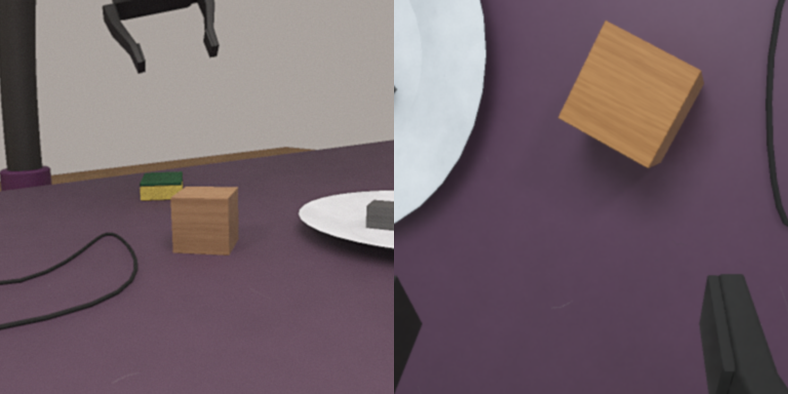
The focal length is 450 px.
depth of the plate at pixel [407, 37]
Give it in mm.
Approx. 306 millimeters
How much further from the camera does pixel [590, 219] appear to be than the block at pixel [632, 95]? Give it in mm.
Approx. 71 millimeters
How much distance separates the camera from pixel [395, 195]? Give it in mm.
Approx. 310 millimeters
Give me the range from the camera to pixel [462, 97]. Give it in mm.
Approx. 287 millimeters
Would you say pixel [444, 170] or pixel [782, 43] is farther from the camera?
Pixel [444, 170]
Quick check: how far is the plate at pixel [407, 37] from the block at pixel [632, 95]? Give it in mm.
Approx. 173 millimeters
So how far away from us is pixel [671, 182] in this picture? Give it in mm.
Approx. 275 millimeters
Estimate depth: pixel [455, 5]. Give it in mm.
Approx. 282 millimeters
